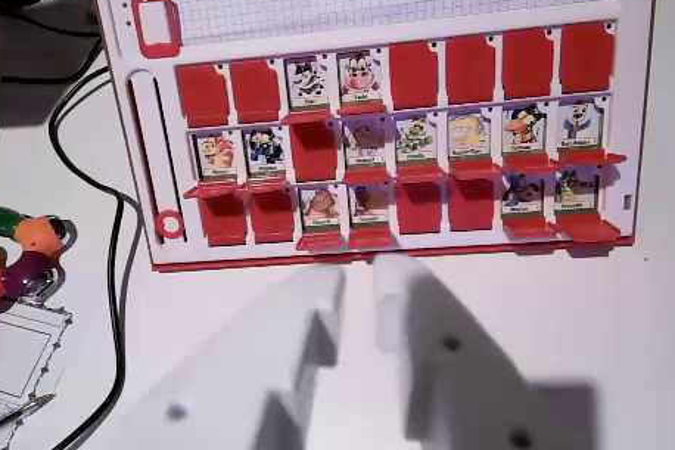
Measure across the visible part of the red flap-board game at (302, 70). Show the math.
True size ≈ 30.3 cm
Edges: (114, 81), (649, 51)
Apparent size = √((649 - 114)² + (81 - 51)²) = 536 px
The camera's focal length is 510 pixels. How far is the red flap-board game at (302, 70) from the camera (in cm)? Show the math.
Distance from the camera = focal length × true size / apparent size = 510 × 30.3 / 536 = 28.8 cm
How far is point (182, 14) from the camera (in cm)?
29.1
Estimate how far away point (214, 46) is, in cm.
29.6
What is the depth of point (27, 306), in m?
0.352
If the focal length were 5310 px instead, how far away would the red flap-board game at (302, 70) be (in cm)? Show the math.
Distance from the camera = focal length × true size / apparent size = 5310 × 30.3 / 536 = 300.2 cm
